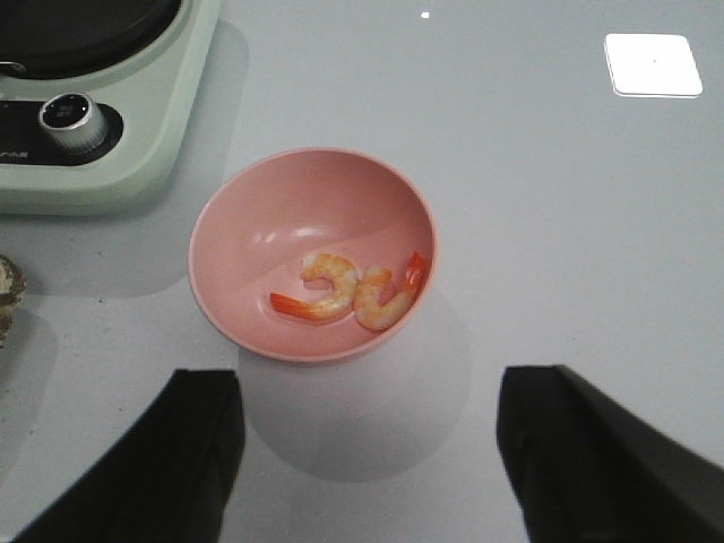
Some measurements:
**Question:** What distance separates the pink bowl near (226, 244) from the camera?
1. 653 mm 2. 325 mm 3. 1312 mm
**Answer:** 2

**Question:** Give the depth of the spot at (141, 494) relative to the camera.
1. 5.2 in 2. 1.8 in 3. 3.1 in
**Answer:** 3

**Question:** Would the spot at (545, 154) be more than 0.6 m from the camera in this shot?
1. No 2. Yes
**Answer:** 1

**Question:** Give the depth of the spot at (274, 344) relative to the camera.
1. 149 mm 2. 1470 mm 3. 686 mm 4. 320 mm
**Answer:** 4

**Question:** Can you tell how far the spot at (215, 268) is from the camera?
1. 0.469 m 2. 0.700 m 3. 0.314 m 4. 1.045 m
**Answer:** 3

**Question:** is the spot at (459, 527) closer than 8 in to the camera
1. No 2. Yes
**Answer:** 1

